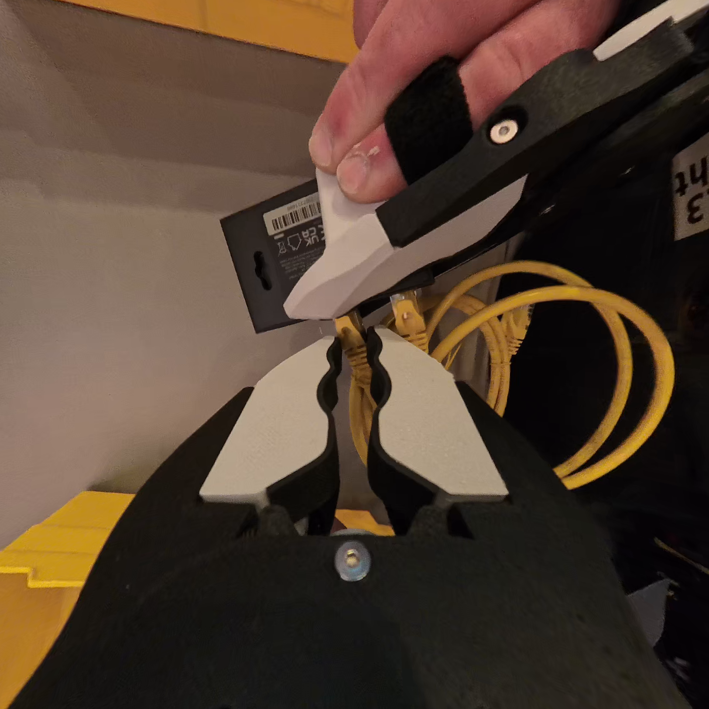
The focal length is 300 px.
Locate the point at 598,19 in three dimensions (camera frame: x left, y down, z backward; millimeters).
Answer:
(-61, -84, -75)

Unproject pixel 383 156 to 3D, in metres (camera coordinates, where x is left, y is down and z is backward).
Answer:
(-0.009, -0.058, -0.087)

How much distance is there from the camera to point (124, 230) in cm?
23.3

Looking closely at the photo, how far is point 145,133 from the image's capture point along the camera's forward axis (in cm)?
22.8

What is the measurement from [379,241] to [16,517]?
362 millimetres

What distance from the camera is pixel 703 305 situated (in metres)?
0.10

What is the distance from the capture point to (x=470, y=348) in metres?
0.34

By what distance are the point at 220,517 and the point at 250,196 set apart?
0.26 meters

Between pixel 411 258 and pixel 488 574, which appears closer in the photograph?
pixel 488 574

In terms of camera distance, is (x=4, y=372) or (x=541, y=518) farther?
(x=4, y=372)

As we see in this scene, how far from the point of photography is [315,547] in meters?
0.05

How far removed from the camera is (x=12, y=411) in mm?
231

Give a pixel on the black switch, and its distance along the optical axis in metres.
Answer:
[257,268], 0.132 metres

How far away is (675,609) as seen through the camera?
102.1 centimetres

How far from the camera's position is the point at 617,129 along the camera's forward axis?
2.96 inches

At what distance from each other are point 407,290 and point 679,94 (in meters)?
0.08

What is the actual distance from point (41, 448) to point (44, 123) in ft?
0.80
